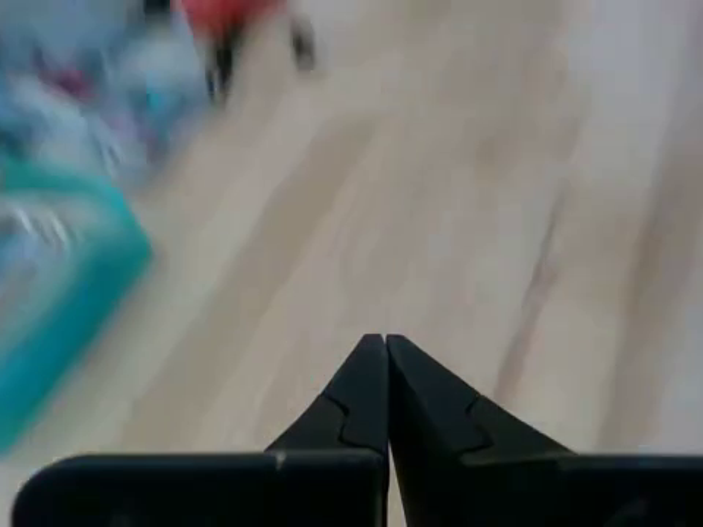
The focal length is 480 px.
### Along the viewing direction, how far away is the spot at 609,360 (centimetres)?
Estimated at 22.5 cm.

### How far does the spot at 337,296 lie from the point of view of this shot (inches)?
Around 11.0 in.

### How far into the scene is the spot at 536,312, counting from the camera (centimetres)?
I'd estimate 24.6 cm.

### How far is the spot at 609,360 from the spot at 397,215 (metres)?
The distance is about 0.142 m.

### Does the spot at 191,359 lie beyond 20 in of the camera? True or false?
False.

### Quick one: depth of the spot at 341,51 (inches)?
That's 16.3 in.

